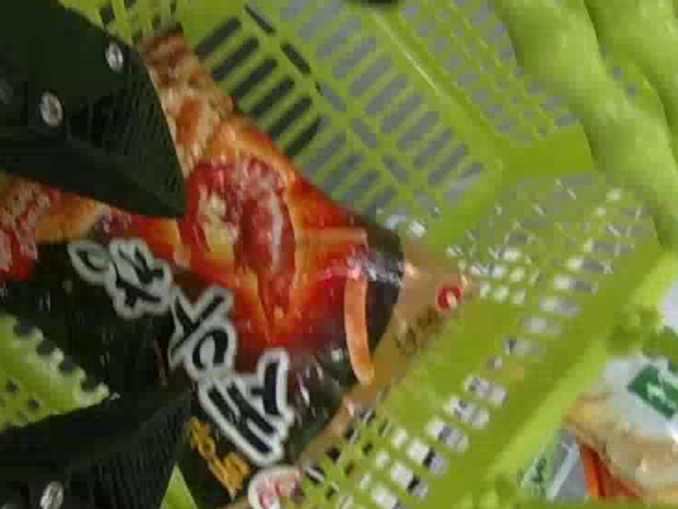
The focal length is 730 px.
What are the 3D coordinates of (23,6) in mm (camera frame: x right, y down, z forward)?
(-49, -39, 126)

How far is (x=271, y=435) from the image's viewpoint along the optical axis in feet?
1.058

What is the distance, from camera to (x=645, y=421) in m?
0.380

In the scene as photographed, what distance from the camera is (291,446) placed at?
32.4 cm

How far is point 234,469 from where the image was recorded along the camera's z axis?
32.6 cm

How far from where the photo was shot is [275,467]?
1.068ft

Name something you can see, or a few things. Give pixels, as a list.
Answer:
- spicy shrimp crackers [260,304]

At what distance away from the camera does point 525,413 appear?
259 mm

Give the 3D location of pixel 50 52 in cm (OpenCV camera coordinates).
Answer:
(-4.7, -3.3, 13.0)

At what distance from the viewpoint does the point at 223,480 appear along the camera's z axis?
0.328m

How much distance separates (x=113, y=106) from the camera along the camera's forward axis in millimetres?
145

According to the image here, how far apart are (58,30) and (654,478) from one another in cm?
36.2
